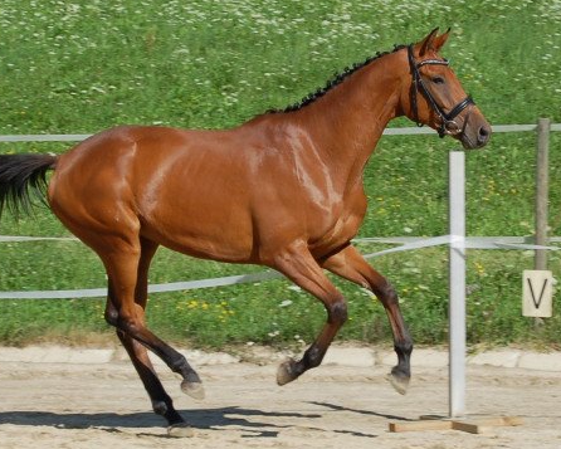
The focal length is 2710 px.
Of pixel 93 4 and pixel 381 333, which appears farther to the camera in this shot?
pixel 93 4

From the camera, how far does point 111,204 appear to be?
14.9 m

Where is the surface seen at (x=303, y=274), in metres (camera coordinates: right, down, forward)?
(0.12, 0.27, 14.35)

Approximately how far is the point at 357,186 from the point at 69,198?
1.65 metres

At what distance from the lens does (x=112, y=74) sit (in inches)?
1213

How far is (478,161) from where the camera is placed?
84.7 feet

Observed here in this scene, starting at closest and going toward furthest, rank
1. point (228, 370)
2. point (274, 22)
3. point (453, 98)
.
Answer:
1. point (453, 98)
2. point (228, 370)
3. point (274, 22)

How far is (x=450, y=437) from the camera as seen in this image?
1427cm

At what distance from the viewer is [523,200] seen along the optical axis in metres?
24.2

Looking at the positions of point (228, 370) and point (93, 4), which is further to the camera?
point (93, 4)

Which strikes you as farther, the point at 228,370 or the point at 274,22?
the point at 274,22

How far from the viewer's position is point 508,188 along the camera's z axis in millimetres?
24767

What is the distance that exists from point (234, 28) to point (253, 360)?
1517cm

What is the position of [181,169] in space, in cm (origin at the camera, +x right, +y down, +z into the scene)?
(-54, -30, 1487)

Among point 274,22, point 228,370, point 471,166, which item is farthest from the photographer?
point 274,22

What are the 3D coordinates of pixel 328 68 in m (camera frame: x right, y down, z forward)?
(0.56, -1.79, 31.20)

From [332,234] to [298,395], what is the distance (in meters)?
2.67

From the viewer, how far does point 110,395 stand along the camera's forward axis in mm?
17261

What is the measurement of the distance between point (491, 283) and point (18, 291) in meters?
3.69

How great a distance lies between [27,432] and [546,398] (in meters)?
3.60

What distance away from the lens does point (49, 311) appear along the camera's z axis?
66.3ft

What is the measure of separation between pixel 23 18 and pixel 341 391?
18.2 meters

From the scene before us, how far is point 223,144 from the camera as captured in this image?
14.9 meters
